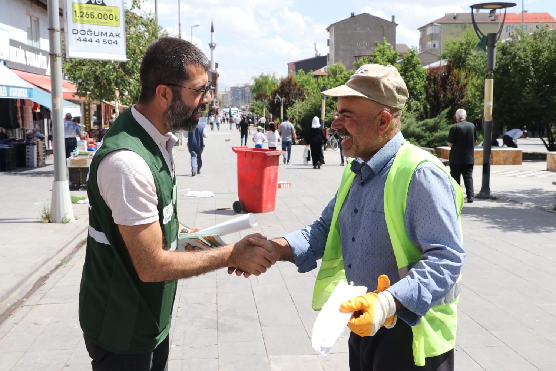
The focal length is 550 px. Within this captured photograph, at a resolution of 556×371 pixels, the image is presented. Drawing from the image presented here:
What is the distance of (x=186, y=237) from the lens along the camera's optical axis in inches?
102

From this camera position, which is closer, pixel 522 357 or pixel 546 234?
pixel 522 357

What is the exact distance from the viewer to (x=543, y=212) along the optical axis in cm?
1082

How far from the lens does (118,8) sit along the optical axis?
10852 millimetres

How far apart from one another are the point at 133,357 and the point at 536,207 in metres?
10.9

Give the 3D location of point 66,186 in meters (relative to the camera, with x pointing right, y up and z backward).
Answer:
(-3.63, -0.02, -9.51)

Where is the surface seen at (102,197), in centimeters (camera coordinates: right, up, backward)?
(-65, -4, -205)

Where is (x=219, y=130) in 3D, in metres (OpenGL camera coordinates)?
(-6.90, 6.59, -65.81)

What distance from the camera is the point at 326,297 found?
2.59 meters

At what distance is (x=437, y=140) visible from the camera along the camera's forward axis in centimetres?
2342

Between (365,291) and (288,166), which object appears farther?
(288,166)

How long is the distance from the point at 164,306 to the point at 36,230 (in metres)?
7.32

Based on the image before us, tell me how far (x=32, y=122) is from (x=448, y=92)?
750 inches

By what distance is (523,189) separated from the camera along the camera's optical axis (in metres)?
14.2

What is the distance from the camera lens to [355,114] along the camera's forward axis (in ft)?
7.63

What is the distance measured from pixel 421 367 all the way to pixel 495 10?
39.3 ft

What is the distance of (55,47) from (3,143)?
35.5ft

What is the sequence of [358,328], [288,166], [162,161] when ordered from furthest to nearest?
1. [288,166]
2. [162,161]
3. [358,328]

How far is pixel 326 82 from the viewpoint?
40.2 metres

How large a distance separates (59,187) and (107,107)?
103 ft

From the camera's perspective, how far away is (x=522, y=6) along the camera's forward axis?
6838cm

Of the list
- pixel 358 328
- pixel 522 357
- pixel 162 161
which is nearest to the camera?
pixel 358 328
